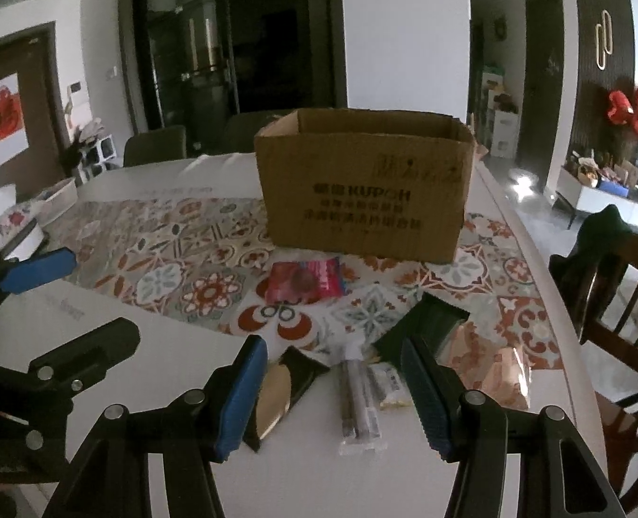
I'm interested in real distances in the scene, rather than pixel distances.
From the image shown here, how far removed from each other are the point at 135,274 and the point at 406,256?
36.9 cm

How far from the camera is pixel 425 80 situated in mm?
1118

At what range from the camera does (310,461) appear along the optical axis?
0.17 meters

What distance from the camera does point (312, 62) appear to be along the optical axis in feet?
4.34

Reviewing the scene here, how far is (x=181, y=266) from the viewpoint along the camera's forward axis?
36.5cm

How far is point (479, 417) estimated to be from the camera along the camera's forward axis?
62 mm

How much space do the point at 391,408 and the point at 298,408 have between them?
7.1 cm

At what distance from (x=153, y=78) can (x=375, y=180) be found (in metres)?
2.07

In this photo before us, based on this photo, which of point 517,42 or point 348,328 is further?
point 517,42

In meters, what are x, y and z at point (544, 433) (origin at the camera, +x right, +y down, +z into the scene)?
(0.061, 0.048, 0.050)

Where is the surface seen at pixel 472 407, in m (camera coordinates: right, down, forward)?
(0.043, 0.042, 0.066)

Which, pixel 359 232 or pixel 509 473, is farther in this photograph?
pixel 359 232

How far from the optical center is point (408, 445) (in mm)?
169

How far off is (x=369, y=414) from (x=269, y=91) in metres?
1.75

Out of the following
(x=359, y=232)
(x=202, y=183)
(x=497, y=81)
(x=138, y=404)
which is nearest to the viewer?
(x=138, y=404)

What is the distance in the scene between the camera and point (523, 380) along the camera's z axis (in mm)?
167

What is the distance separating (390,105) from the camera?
124.4 centimetres

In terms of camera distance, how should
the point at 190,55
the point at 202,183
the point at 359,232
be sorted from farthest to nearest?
the point at 190,55
the point at 202,183
the point at 359,232

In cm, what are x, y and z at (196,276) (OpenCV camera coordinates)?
(-15.5, 2.2, 34.4)

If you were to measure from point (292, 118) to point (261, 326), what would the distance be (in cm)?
28.2

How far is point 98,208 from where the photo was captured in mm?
609

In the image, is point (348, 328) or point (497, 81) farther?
point (497, 81)

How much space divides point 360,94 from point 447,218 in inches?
48.26
